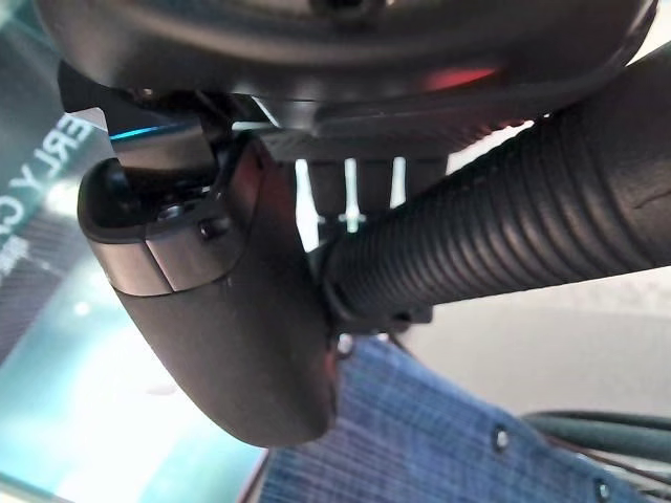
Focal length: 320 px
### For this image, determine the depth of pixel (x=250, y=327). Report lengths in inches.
2.8 inches.

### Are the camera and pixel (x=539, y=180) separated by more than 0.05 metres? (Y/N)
Y.

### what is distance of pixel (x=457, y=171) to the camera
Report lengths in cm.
That's 8.2 centimetres.

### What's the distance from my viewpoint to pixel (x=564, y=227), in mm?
About 65 millimetres from the camera.

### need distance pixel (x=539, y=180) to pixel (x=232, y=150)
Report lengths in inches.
Close to 2.5 inches.

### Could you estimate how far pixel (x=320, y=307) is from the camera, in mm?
About 97 millimetres from the camera.

